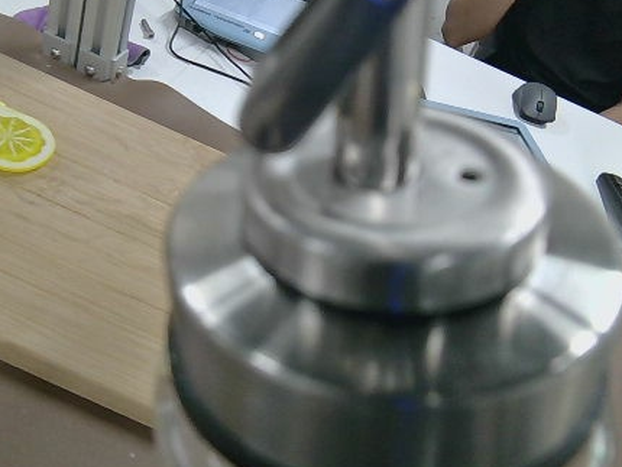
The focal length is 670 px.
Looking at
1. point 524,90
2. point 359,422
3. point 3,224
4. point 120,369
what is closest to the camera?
point 359,422

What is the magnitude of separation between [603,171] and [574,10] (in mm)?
494

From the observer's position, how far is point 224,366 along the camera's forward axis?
4.86 inches

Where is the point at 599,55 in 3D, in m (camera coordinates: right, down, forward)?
(0.589, -0.364, 1.370)

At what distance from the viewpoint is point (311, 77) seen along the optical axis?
10.5cm

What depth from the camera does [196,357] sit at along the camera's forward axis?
0.419ft

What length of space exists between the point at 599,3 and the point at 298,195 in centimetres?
142.5

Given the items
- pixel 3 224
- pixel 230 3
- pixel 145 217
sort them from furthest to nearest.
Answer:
pixel 230 3
pixel 145 217
pixel 3 224

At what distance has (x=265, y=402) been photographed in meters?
0.121

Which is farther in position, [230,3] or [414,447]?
[230,3]

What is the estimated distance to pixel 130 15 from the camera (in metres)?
0.552

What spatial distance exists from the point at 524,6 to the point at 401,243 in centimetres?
143.4

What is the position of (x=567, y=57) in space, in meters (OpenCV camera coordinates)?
(0.533, -0.367, 1.393)

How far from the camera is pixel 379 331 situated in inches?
4.77

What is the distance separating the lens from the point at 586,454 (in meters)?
0.140

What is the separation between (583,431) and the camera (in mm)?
136

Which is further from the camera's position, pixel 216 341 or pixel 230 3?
pixel 230 3

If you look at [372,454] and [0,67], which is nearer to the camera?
[372,454]

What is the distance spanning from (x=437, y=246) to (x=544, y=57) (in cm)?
142.1

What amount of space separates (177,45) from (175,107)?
34.3 centimetres

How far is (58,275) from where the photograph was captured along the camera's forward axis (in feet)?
1.292

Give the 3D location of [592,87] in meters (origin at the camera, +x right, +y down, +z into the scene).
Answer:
(0.583, -0.303, 1.394)

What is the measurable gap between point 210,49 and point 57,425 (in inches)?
25.61
